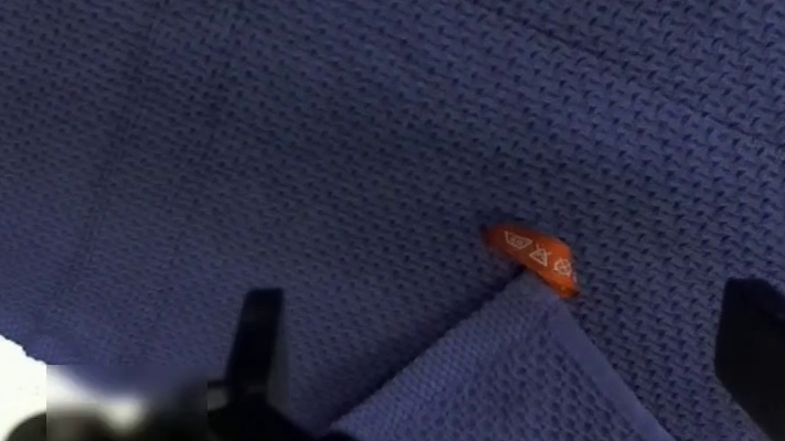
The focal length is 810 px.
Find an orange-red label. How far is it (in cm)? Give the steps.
Pixel: (534, 258)
Endpoints: (495, 224), (577, 280)
Apparent size = √((577 - 495)² + (280 - 224)²) = 99 px
True size ≈ 3.3 cm
Depth = focal length · true size / apparent size = 810 · 3.3 / 99 = 27.0 cm
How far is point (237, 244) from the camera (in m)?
0.298
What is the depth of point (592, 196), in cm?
25.2
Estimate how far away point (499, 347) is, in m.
0.279
